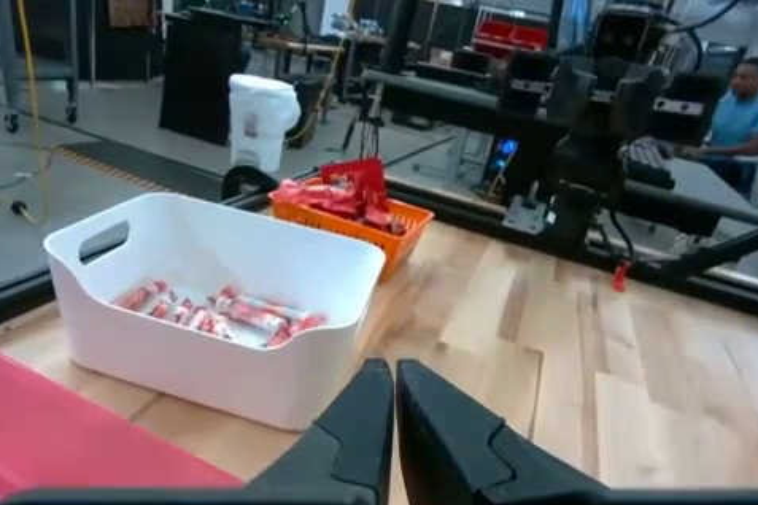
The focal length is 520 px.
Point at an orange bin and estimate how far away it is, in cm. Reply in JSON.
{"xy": [398, 246], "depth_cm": 49.0}
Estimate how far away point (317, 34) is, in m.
4.801
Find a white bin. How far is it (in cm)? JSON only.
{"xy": [201, 245], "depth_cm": 41.8}
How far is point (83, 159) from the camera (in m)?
3.454
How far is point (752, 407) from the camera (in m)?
0.437
